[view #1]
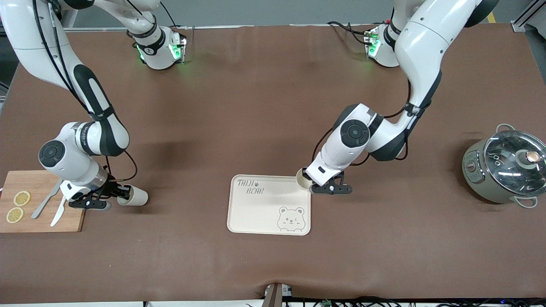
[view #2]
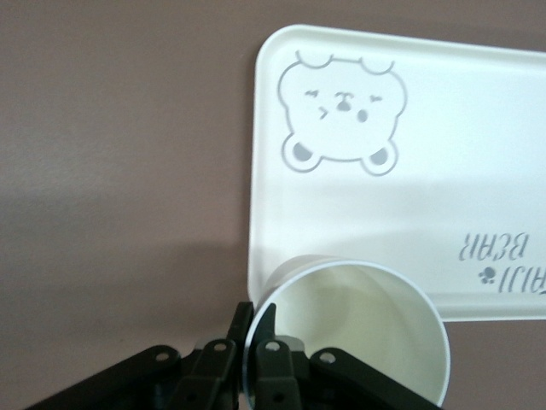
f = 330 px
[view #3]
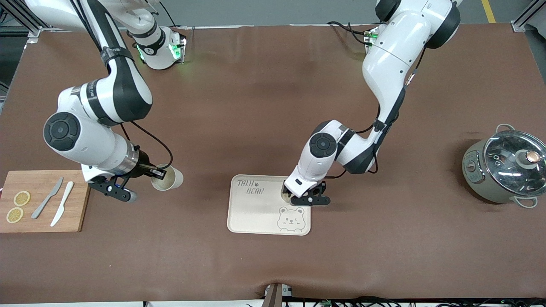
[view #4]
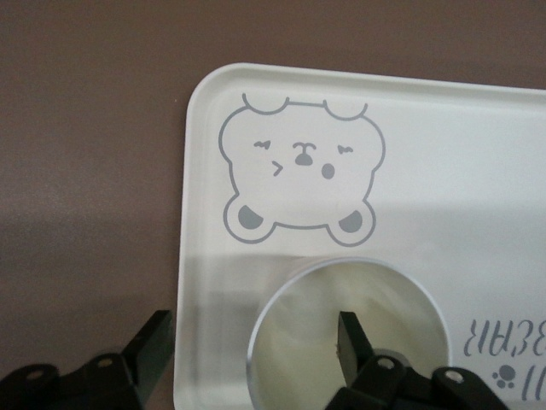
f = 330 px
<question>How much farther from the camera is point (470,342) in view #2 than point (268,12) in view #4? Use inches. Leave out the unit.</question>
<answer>3.2</answer>
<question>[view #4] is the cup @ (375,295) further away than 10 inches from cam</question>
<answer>nope</answer>
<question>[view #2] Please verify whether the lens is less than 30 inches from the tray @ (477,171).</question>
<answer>yep</answer>
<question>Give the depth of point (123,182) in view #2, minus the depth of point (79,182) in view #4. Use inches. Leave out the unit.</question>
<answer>1.7</answer>
